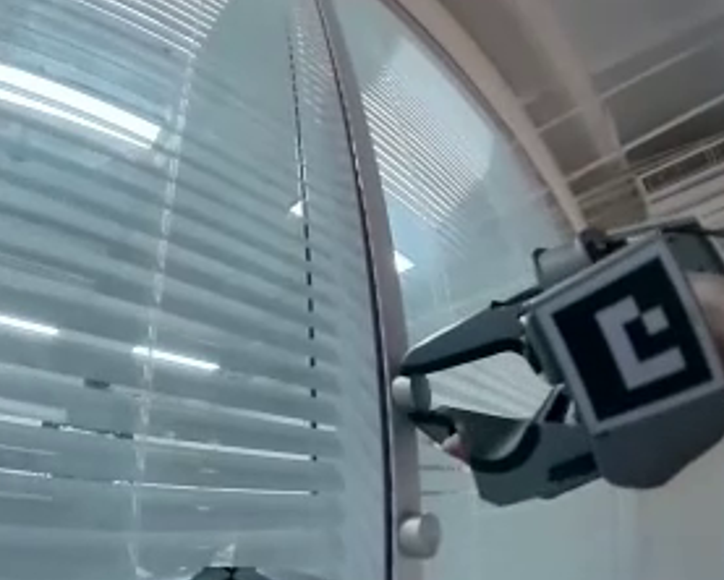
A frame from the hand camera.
(1) Range to pixel (239,421)? A rough figure will do.
Solution: 202 millimeters
(2) What is the distance between the camera and pixel (171,419)? A rough figure will do.
Solution: 171 millimeters
(3) How far off is pixel (24,374) from whoever took this picture? A rough figure will do.
Solution: 122 millimeters
(4) Is the distance from the camera to pixel (244,505) smaller than the distance from the camera to pixel (95,95)? (Y/N)
Solution: Y
(5) Is pixel (1,437) nearer to the camera than pixel (100,259), or the other way round?
Solution: Pixel (1,437)
(6) How long would a straight line from pixel (244,505) to pixel (1,437) be? A rough figure will do.
Solution: 128 millimeters
(7) Give me the direct distance from pixel (24,374) to pixel (239,421). A rough figure will do.
Solution: 116 millimeters
(8) How far is pixel (100,259) to pixel (171,419)? A rough figure will do.
Solution: 92 millimeters
